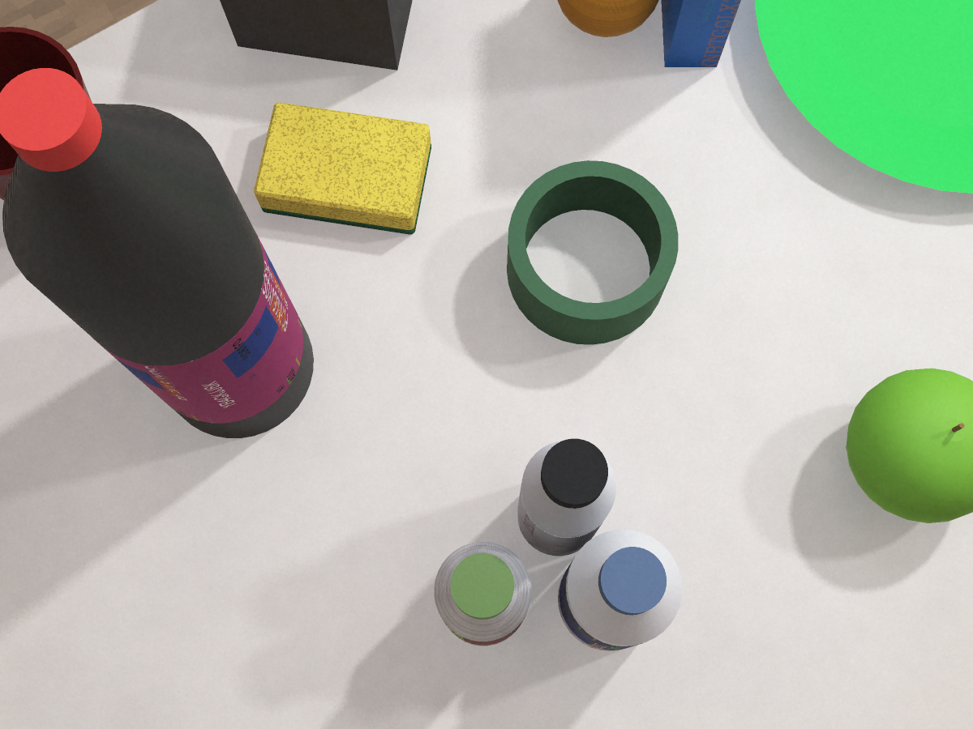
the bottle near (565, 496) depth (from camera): 52.0 cm.
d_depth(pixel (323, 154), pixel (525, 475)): 12.3 cm.
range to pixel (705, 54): 71.6 cm.
